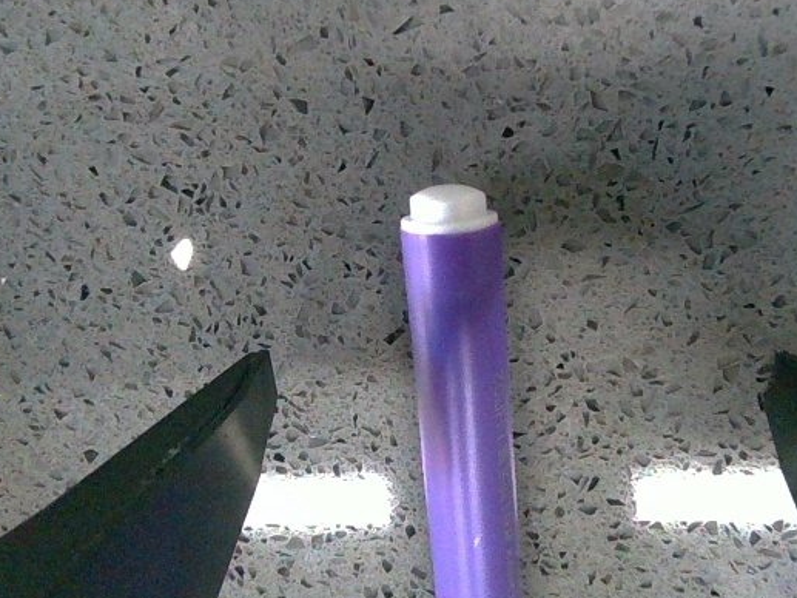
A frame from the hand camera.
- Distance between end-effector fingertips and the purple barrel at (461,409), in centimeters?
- Something like 1.0cm.
